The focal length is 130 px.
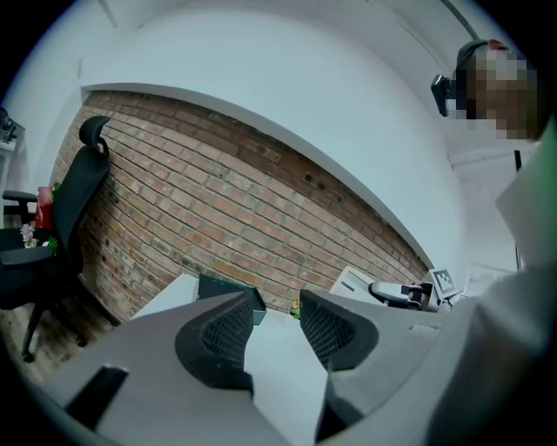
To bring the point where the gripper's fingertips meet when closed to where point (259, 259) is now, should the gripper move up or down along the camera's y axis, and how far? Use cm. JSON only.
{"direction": "down", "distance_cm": 10.7}

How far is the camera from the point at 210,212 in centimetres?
52.2

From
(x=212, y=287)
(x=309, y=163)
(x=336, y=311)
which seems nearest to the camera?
(x=336, y=311)

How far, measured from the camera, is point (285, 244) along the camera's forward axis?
590 mm

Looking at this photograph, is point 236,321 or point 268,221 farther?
point 268,221

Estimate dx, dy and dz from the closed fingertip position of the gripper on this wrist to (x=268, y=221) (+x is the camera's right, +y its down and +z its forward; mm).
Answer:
(-54, -60, 463)

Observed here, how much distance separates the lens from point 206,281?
1.369 feet

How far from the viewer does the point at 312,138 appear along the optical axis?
44.4 cm

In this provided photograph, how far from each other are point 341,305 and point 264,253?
1.694 ft

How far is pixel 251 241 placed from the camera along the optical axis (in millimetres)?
559

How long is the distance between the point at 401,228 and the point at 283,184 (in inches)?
29.23

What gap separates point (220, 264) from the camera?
1.752 ft

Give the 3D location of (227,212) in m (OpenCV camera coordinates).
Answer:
(-0.218, -0.043, 0.537)

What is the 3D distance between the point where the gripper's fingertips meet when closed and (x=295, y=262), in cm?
51.4

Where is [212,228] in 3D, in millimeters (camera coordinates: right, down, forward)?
(-282, 24, 525)

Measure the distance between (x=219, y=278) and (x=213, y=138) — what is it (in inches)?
25.15

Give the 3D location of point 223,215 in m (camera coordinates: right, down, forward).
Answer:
(-0.237, -0.032, 0.533)

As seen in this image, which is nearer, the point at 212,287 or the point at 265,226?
the point at 212,287

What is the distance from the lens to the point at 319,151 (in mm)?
459

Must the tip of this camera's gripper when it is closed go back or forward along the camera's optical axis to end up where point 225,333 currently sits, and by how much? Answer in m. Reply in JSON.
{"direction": "back", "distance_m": 0.040}

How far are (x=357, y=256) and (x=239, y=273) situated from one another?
63.5cm

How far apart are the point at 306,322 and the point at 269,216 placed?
0.491 meters

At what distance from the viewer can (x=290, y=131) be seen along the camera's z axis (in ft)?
1.420

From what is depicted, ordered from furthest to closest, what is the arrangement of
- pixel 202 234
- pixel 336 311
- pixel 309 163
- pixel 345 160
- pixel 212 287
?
pixel 309 163 > pixel 202 234 > pixel 345 160 > pixel 212 287 > pixel 336 311

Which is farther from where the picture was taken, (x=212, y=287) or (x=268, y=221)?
(x=268, y=221)

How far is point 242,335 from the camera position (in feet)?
0.291

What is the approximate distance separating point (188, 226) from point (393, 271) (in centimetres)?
131.4
